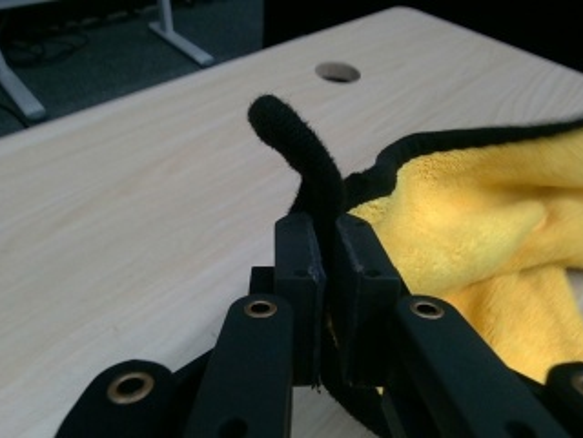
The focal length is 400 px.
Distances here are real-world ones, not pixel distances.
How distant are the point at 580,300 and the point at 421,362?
9.67 inches

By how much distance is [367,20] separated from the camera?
536 mm

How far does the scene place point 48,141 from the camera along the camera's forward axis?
1.001 ft

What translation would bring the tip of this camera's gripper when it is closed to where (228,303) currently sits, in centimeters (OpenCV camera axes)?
(-4.4, 4.1, 10.8)

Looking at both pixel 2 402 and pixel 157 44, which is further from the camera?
pixel 157 44

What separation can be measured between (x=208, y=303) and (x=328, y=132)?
7.58 inches

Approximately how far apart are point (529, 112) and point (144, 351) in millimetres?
413

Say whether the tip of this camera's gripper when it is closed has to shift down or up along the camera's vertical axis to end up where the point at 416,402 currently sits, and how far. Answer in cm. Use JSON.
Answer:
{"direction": "down", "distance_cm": 2.5}

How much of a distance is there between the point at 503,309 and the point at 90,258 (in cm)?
24.2

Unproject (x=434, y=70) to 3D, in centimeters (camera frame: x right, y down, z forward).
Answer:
(16.1, -16.8, 44.7)

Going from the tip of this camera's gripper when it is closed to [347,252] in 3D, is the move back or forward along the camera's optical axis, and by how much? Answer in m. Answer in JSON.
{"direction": "back", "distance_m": 0.027}

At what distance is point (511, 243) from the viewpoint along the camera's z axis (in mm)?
230

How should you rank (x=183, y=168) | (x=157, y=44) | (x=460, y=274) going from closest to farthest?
(x=460, y=274) < (x=183, y=168) < (x=157, y=44)

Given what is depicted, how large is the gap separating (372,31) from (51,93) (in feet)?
5.36

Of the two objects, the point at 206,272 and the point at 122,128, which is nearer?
the point at 206,272

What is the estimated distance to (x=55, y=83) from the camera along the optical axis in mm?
1712

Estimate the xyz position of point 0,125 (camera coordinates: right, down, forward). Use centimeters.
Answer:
(-112.0, -36.2, 147.8)

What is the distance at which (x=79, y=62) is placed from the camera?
1857 mm

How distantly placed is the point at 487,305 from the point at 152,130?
27.8 cm

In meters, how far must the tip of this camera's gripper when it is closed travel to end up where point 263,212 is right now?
0.16

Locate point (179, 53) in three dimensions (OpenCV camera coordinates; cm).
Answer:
(-57.7, -84.8, 200.5)

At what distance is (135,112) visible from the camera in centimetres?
34.3

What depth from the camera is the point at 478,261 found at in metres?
0.22

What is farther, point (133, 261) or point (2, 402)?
point (133, 261)

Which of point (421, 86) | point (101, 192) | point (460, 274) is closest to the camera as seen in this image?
point (460, 274)

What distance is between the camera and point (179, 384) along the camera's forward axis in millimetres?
59

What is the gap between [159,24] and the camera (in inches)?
84.55
